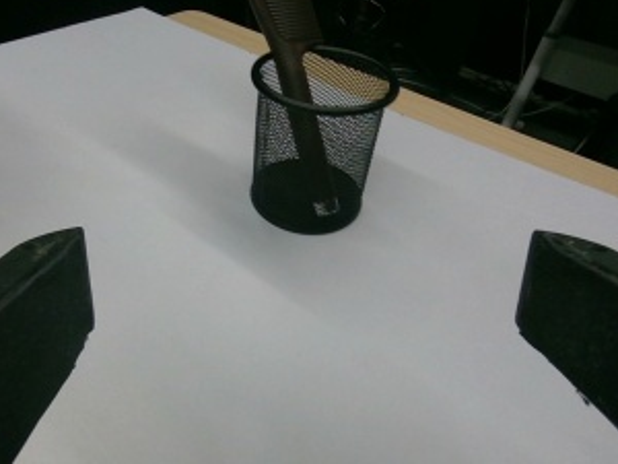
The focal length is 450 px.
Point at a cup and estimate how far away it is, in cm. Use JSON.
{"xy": [322, 141], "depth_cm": 25.9}
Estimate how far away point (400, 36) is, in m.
1.99
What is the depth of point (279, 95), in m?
0.25
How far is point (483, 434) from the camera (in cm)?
21.5
